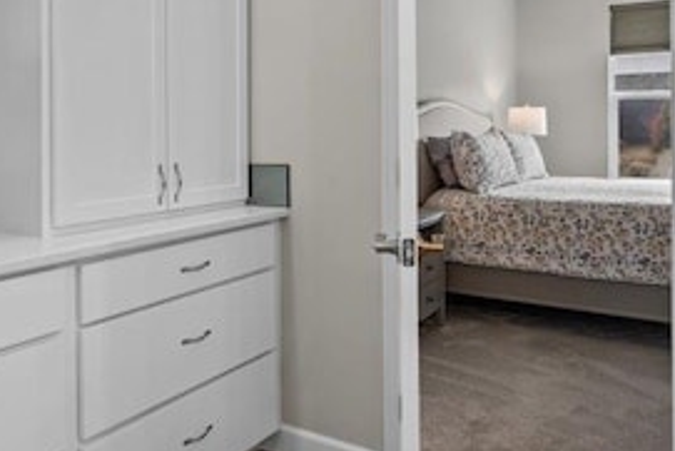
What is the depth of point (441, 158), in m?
4.648
